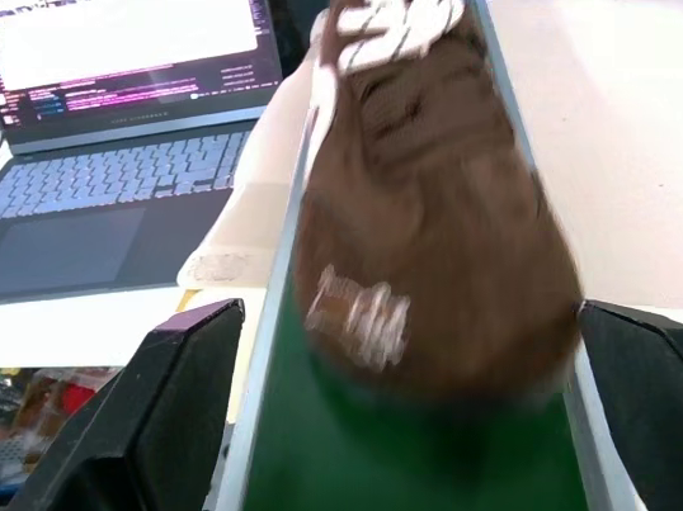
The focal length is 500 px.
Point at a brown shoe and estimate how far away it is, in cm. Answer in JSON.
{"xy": [437, 285], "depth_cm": 10.5}
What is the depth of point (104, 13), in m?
0.429
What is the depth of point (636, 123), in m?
0.293
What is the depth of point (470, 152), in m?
0.123
